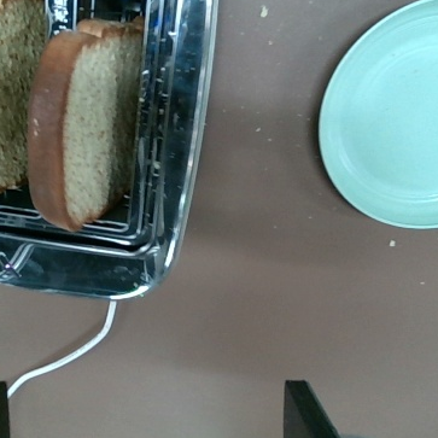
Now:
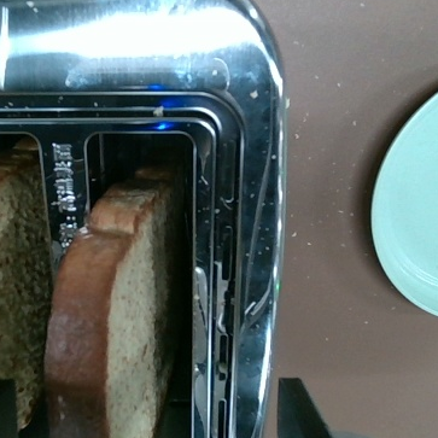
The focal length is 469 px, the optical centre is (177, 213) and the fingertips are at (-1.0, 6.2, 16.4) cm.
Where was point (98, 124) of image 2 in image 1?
out of view
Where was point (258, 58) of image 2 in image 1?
out of view
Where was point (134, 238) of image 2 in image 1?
[100, 41]
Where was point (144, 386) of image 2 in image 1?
[98, 160]
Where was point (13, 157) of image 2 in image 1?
out of view
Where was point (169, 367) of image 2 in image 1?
[120, 162]
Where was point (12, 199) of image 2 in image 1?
[25, 15]
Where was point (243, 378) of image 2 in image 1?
[168, 169]
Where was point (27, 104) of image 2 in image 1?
out of view
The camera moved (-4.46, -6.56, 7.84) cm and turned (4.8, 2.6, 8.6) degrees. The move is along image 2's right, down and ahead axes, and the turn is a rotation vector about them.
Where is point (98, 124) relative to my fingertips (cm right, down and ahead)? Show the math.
In image 1: out of view, so can't triangulate
Depth ≈ 15.3 cm
Right of the camera = (x − centre x) × depth / focal length = (98 − 177) × 15.3 / 469 = -2.6 cm
Down from the camera = (y − centre y) × depth / focal length = (124 − 213) × 15.3 / 469 = -2.9 cm
Offset = (right, down, depth) − fingertips = (-2.6, -2.9, 15.3) − (-1.0, 6.2, 16.4) = (-1.6, -9.1, -1.1) cm
Between the fingers? no
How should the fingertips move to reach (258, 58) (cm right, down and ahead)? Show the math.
In image 1: out of view, so can't triangulate
Depth ≈ 14.8 cm
Right of the camera = (x − centre x) × depth / focal length = (258 − 177) × 14.8 / 469 = 2.6 cm
Down from the camera = (y − centre y) × depth / focal length = (58 − 213) × 14.8 / 469 = -4.9 cm
Offset = (right, down, depth) − fingertips = (2.6, -4.9, 14.8) − (-1.0, 6.2, 16.4) = (3.6, -11.1, -1.6) cm
Between the fingers? no
